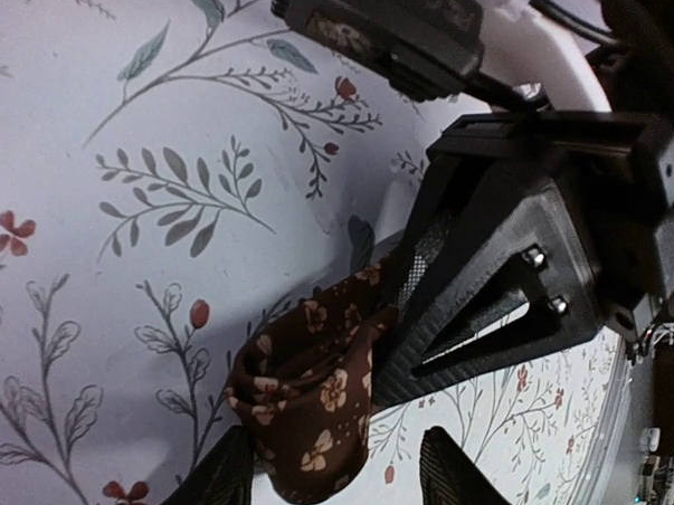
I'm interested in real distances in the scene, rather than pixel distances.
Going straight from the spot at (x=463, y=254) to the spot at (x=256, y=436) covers 7 cm.
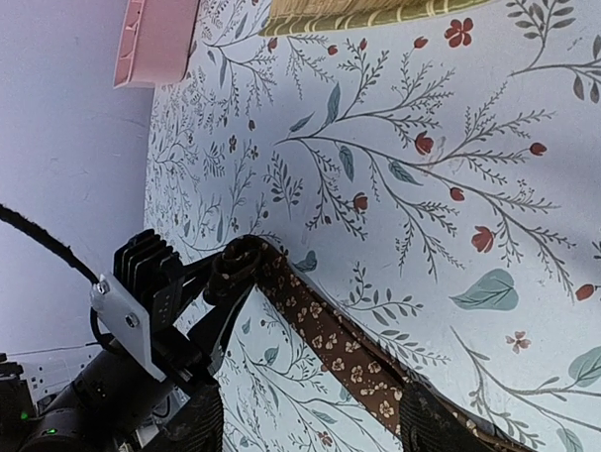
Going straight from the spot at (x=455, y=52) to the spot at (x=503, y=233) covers 9 cm.
